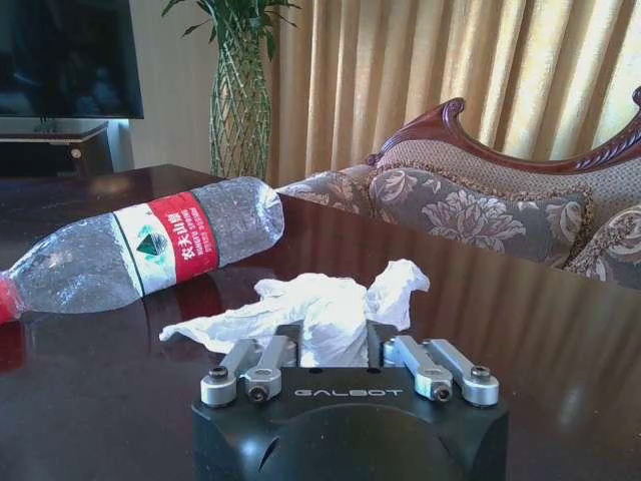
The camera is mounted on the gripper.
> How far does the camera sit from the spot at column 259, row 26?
Looks like 1.7 m.
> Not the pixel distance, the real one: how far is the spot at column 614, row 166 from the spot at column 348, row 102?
I'd say 1.4 m.
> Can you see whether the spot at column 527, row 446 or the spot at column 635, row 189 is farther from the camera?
The spot at column 635, row 189, I'd say.
